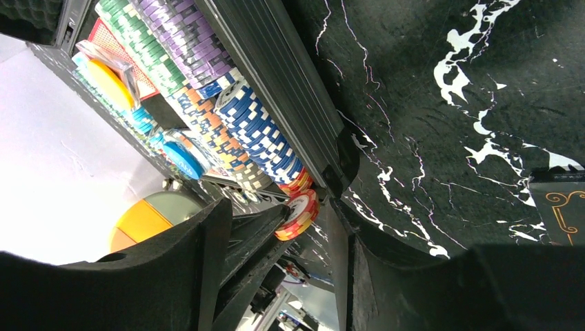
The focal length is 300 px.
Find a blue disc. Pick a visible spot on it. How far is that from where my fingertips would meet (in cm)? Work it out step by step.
Where the fingertips would meet: at (277, 204), depth ≈ 14.9 cm
Blue disc: at (181, 158), depth ≈ 29.8 cm
Forward = object depth - fingertip depth = 29.8 - 14.9 = 14.9 cm
Right of the fingertips ≈ -10.3 cm
Down from the fingertips ≈ -2.8 cm
Total distance = √(forward² + right² + down²) = √(14.9² + (-10.3)² + (-2.8)²) = 18.3 cm
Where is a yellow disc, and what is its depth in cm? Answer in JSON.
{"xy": [112, 86], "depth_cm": 25.7}
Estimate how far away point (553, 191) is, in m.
0.156
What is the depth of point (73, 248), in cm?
77.9
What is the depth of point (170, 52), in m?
0.169
